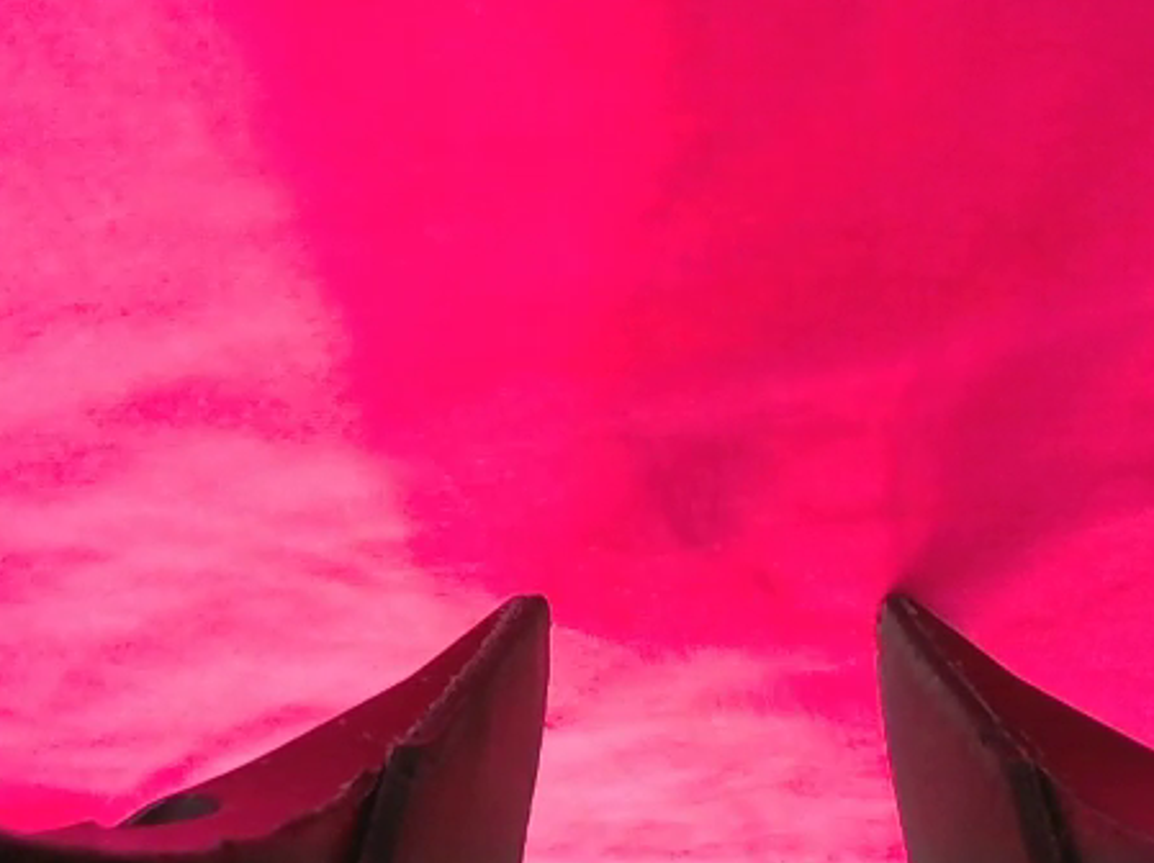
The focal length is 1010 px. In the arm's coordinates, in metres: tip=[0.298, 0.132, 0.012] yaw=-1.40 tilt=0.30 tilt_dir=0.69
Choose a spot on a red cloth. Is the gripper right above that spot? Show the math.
Red cloth: pixel (702, 255)
Where the gripper would land: (712, 615)
Gap right in the picture ≈ 0.001 m
Gap up in the picture ≈ 0.058 m
Picture right, in the arm's axes = (cos(yaw), sin(yaw)) = (cos(-1.40), sin(-1.40)) = (0.170, -0.985)
Picture up, in the arm's axes = (-sin(yaw), cos(yaw)) = (0.985, 0.170)
Move = gap right · picture right + gap up · picture up = 0.001 · (0.170, -0.985) + 0.058 · (0.985, 0.170) = (0.057, 0.009) m
Goal = tip + move = (0.298, 0.132) + (0.057, 0.009) = (0.355, 0.141) m
Distance to move = √(0.057² + 0.009²) = 0.058 m
Lined up (within 0.02 m)? 0.058 ≥ 0.02, so no
